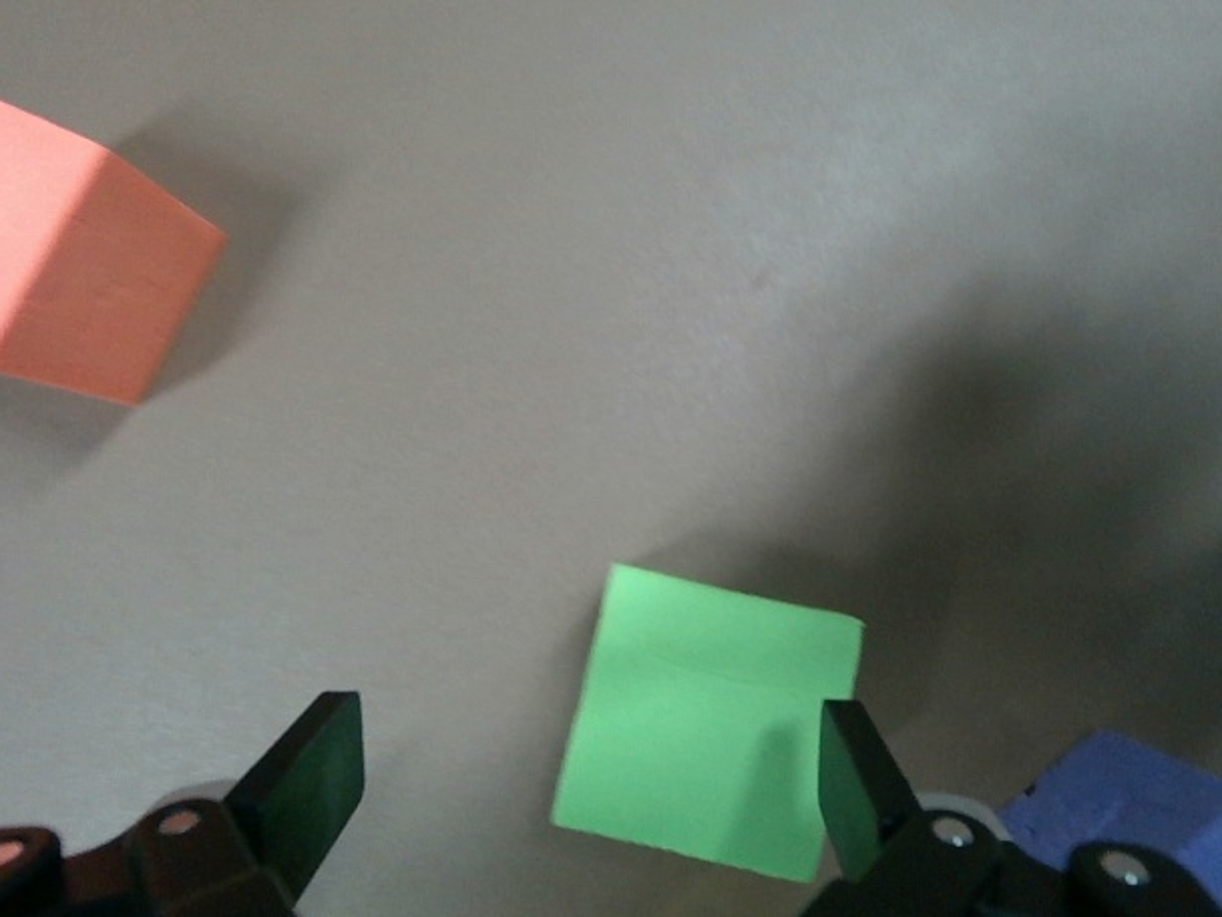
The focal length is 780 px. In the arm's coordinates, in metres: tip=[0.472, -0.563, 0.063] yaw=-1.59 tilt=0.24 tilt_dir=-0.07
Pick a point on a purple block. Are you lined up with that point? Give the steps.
Purple block: pixel (1120, 791)
Where the gripper would land: (595, 727)
Offset right in the image ≈ 0.138 m
Offset up in the image ≈ -0.027 m
Image right, in the arm's axes = (cos(yaw), sin(yaw)) = (cos(-1.59), sin(-1.59)) = (-0.019, -1.000)
Image up, in the arm's axes = (-sin(yaw), cos(yaw)) = (1.000, -0.019)
Move = offset right · image right + offset up · image up = 0.138 · (-0.019, -1.000) + (-0.027) · (1.000, -0.019) = (-0.030, -0.137) m
Goal = tip + move = (0.472, -0.563) + (-0.030, -0.137) = (0.442, -0.700) m
Length of the move = √((-0.030)² + (-0.137)²) = 0.140 m
Lined up (within 0.02 m)? 0.140 ≥ 0.02, so no
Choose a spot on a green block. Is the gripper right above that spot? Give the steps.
Green block: pixel (690, 761)
Where the gripper would land: (595, 727)
Offset right in the image ≈ 0.021 m
Offset up in the image ≈ -0.008 m
Image right, in the arm's axes = (cos(yaw), sin(yaw)) = (cos(-1.59), sin(-1.59)) = (-0.019, -1.000)
Image up, in the arm's axes = (-sin(yaw), cos(yaw)) = (1.000, -0.019)
Move = offset right · image right + offset up · image up = 0.021 · (-0.019, -1.000) + (-0.008) · (1.000, -0.019) = (-0.008, -0.021) m
Goal = tip + move = (0.472, -0.563) + (-0.008, -0.021) = (0.464, -0.584) m
Length of the move = √((-0.008)² + (-0.021)²) = 0.022 m
Lined up (within 0.02 m)? 0.022 ≥ 0.02, so no
